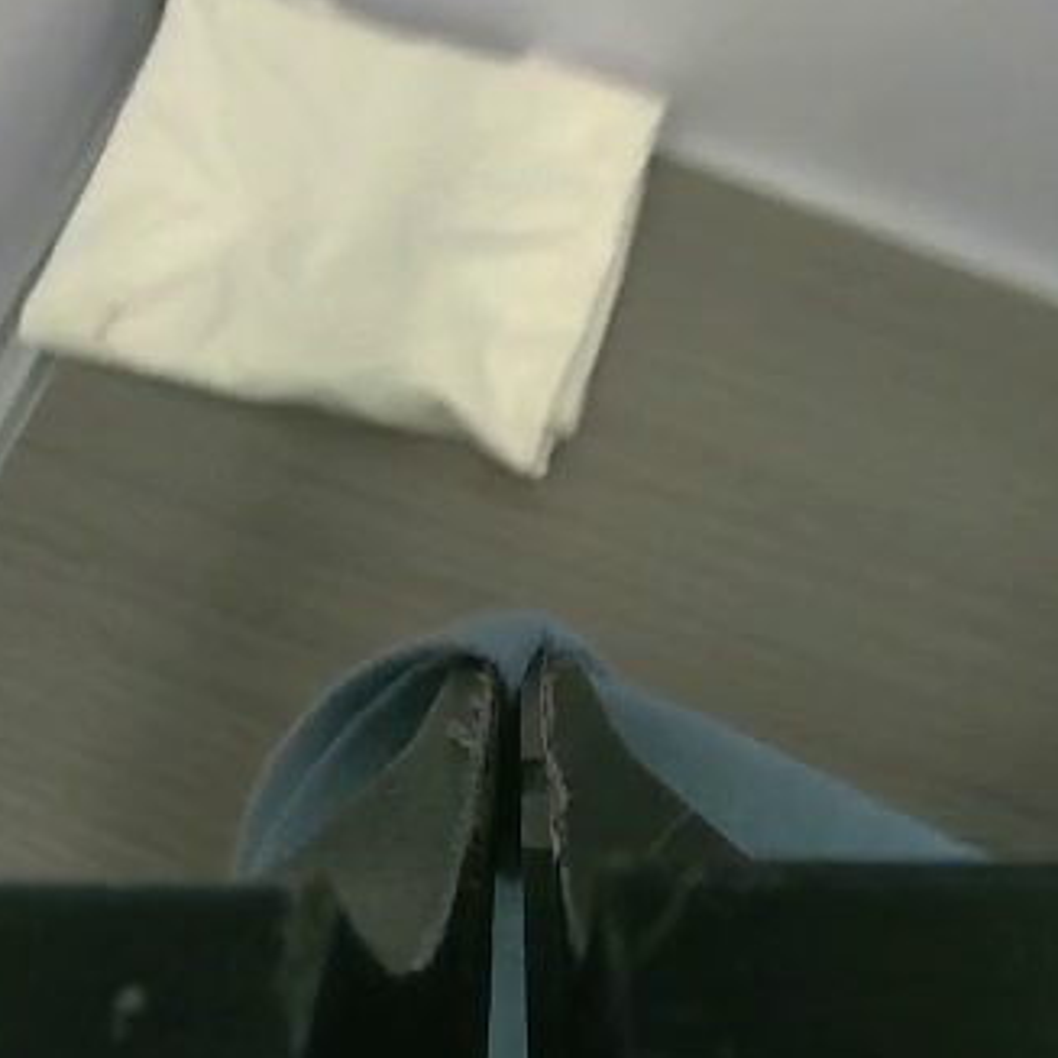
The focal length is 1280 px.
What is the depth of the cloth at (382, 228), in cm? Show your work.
Actual span: about 26.6 cm
Opposite edges: (109, 147), (614, 298)
Span in pixels = sqrt((614 - 109)^2 + (298 - 147)^2) = 527 px
Depth = focal length * actual span / span in pixels = 1280 * 26.6 / 527 = 64.6 cm
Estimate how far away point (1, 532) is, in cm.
58.6
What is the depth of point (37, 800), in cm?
54.8
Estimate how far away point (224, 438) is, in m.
0.614
